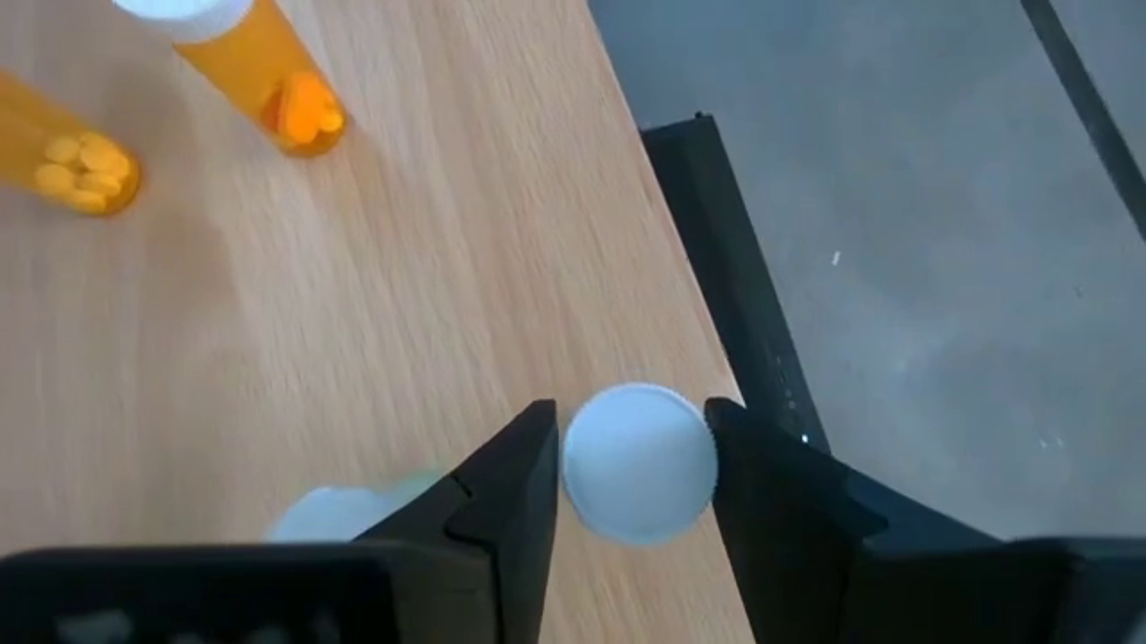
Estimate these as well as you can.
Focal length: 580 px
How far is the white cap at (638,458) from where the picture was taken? Maybe 95 mm.
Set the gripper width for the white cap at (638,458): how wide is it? Around 25 mm, I'd say.
